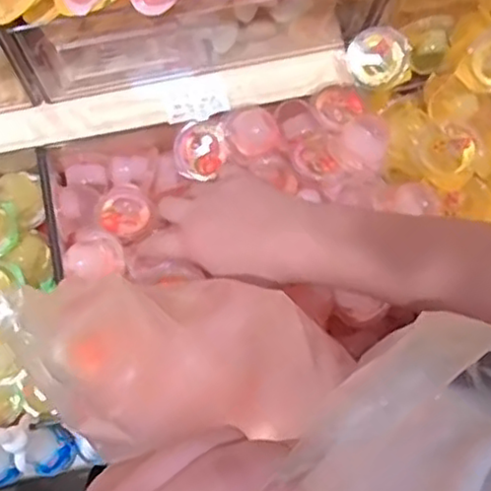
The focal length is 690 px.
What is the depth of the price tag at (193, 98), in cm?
65.0
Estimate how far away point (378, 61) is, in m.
0.626
